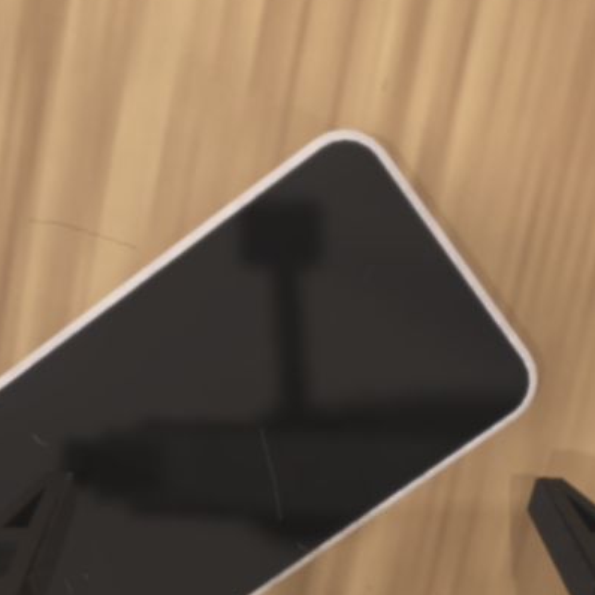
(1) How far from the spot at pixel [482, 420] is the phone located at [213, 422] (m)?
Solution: About 0.054 meters
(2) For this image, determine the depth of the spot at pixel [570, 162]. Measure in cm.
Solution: About 12.9 centimeters
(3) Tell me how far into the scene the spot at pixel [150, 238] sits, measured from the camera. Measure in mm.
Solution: About 128 millimeters
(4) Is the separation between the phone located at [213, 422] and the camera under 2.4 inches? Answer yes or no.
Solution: No
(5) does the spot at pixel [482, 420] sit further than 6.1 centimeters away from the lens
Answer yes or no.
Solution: Yes
